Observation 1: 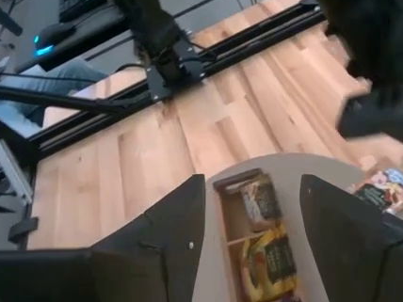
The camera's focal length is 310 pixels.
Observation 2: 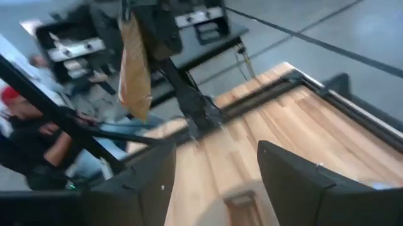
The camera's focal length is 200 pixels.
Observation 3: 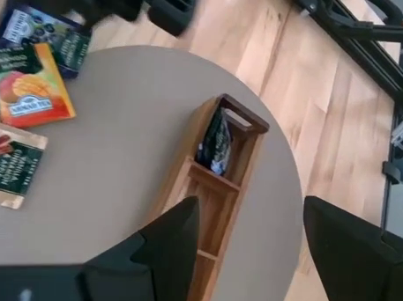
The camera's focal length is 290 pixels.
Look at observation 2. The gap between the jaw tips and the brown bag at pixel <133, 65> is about 0.092 m.
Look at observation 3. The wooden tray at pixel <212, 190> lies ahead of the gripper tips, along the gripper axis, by 0.211 m.
